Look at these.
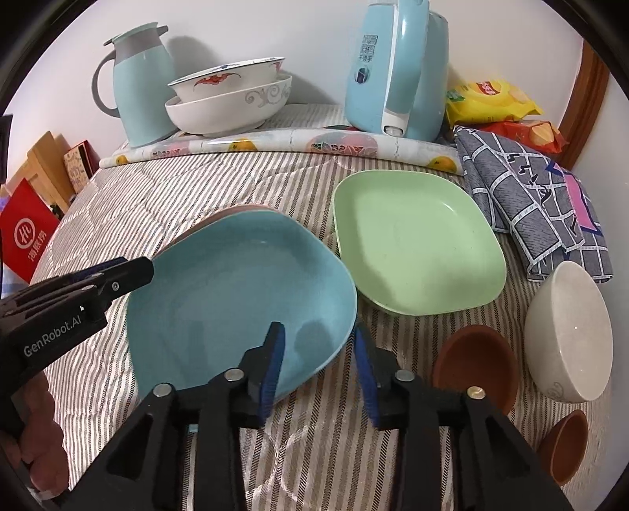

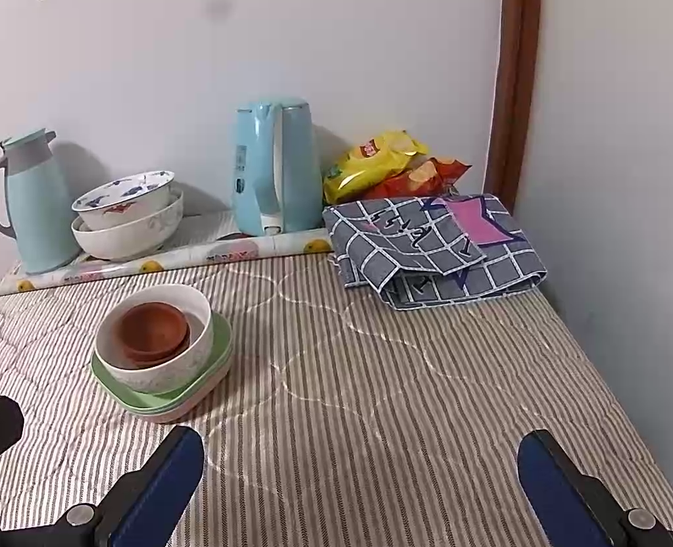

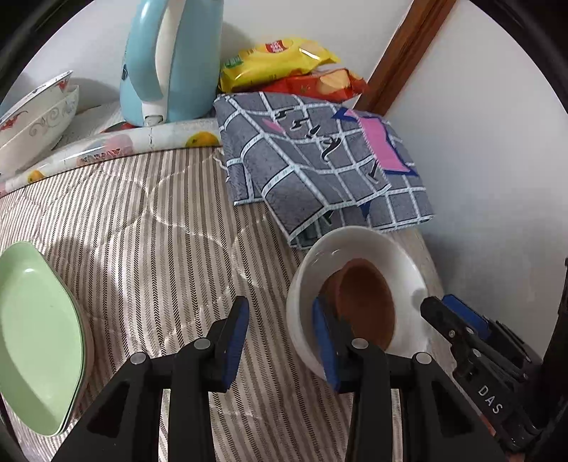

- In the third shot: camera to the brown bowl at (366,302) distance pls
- 155 mm
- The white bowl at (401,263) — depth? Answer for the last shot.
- 167 mm
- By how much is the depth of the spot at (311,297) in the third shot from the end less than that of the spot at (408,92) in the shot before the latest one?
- 528 mm
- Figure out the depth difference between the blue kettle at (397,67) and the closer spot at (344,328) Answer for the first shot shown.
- 36 mm
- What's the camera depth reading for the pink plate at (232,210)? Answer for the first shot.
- 171 mm
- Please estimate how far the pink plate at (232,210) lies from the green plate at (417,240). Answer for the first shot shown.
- 158 mm
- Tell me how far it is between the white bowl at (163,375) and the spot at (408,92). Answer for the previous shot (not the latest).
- 617 mm
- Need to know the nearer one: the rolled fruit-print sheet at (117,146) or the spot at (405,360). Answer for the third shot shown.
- The spot at (405,360)
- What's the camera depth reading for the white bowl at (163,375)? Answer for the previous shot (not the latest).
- 320 mm
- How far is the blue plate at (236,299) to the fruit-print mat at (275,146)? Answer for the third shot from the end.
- 196 mm
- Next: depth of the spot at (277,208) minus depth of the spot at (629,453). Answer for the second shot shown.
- 273 mm
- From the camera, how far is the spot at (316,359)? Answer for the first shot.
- 129 mm
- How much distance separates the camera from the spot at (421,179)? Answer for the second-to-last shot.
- 574 mm
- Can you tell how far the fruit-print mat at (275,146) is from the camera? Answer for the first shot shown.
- 261 mm
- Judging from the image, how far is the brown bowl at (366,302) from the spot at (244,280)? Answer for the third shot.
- 100 mm
